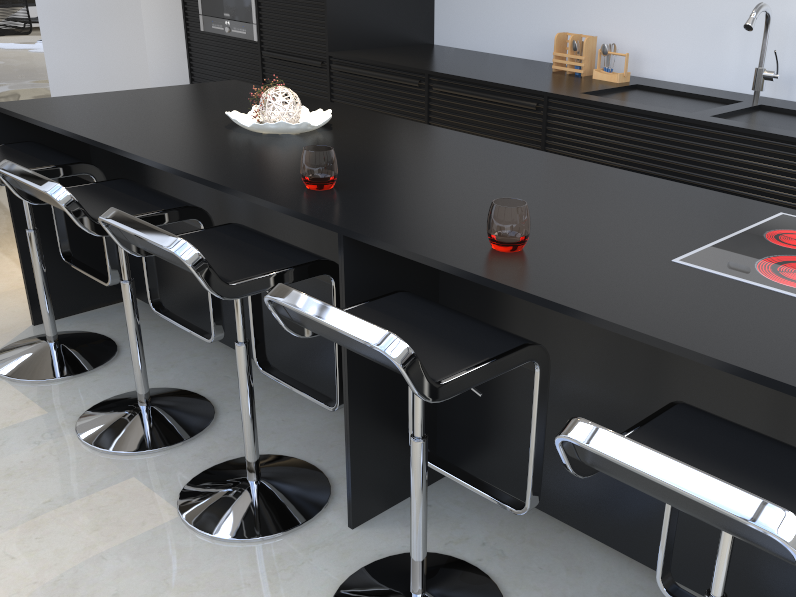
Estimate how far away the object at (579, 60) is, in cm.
447.1
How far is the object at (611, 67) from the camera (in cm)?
437.6
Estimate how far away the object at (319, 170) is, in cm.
233.2
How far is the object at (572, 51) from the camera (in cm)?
451.8
